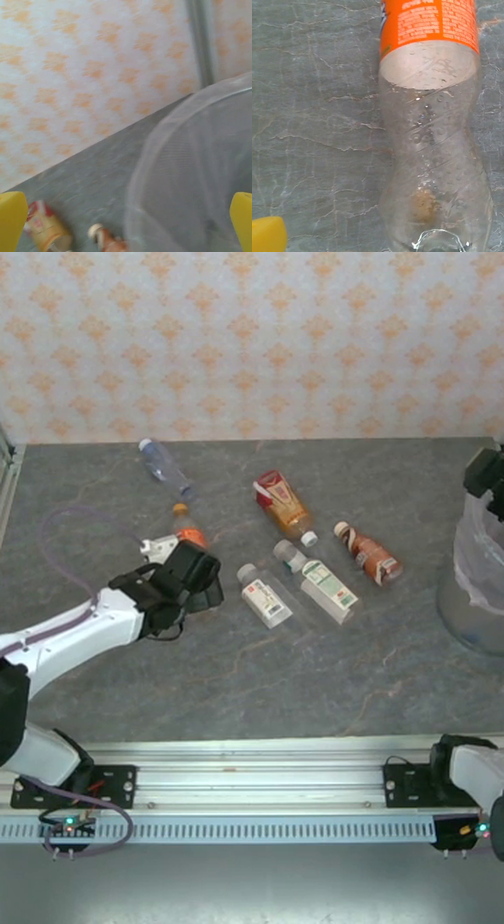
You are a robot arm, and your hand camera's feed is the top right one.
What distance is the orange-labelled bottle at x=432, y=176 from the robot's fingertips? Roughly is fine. Approximately 45mm.
